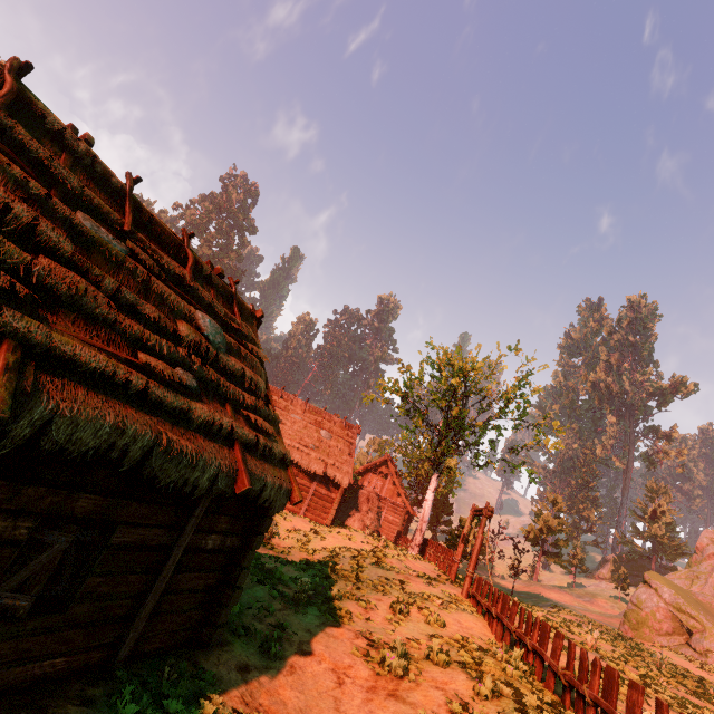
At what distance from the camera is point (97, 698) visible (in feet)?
16.6

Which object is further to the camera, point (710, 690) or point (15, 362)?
point (710, 690)

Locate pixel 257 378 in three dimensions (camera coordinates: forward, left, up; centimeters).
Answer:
(937, 262, -57)

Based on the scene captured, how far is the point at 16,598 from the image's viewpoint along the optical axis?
445cm

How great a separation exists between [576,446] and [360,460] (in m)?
46.2

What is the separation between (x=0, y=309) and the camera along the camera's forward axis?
13.7 feet

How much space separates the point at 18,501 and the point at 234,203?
8281cm

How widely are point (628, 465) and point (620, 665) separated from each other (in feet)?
238

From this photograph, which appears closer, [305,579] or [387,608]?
[305,579]

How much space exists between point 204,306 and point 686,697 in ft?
65.6

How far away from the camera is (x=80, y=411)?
4.36 m

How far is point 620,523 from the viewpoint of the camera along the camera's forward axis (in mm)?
66500

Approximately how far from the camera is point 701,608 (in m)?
26.6

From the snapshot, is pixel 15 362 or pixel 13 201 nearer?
pixel 15 362

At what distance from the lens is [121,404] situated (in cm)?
501

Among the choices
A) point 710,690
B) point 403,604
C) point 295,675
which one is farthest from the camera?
point 710,690

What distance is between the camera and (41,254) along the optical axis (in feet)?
16.3

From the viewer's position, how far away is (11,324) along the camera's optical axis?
3.94 m

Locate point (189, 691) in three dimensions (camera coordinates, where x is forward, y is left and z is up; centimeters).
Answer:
(592, 278, -554)

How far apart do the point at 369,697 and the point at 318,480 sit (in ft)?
61.6

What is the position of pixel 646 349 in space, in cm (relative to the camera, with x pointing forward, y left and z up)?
(7669, -6219, 156)

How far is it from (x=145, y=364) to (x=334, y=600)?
10381mm

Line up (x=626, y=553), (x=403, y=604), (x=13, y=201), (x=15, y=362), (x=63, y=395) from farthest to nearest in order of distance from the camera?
1. (x=626, y=553)
2. (x=403, y=604)
3. (x=13, y=201)
4. (x=63, y=395)
5. (x=15, y=362)
